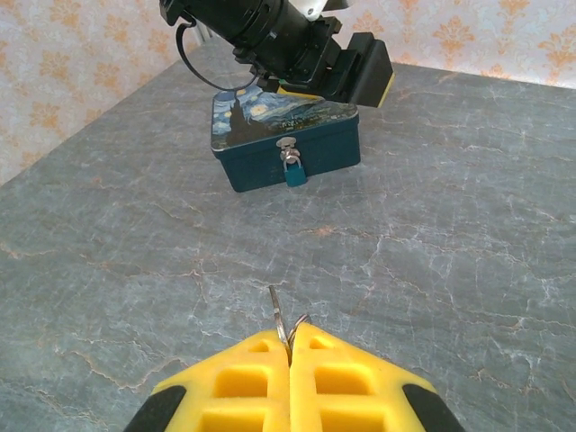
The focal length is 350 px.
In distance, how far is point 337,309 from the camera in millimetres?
328

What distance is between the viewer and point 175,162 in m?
0.529

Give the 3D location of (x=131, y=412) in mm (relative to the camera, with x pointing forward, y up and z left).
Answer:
(308, -176, 141)

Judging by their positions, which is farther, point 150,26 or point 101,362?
point 150,26

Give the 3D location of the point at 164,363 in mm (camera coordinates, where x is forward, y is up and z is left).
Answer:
(331, -142, 121)

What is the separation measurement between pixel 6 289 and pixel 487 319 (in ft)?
1.774

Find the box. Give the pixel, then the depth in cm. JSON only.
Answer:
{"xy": [270, 153], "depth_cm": 41.1}

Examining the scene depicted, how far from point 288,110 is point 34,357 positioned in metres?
0.385

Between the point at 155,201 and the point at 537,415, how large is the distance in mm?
460

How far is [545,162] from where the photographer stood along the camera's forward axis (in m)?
0.384

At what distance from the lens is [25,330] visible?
0.389 m

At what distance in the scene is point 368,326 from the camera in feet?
1.023

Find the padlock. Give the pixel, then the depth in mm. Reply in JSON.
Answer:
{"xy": [293, 172], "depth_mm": 427}

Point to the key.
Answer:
[280, 321]

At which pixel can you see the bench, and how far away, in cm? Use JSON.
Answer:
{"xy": [468, 234], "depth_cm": 34.8}

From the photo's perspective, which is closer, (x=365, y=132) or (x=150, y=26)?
(x=365, y=132)

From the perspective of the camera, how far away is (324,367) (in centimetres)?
7.2

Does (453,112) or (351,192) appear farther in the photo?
(453,112)

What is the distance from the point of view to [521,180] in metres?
0.376

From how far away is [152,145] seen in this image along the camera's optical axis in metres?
0.572

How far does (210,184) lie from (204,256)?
0.382 feet
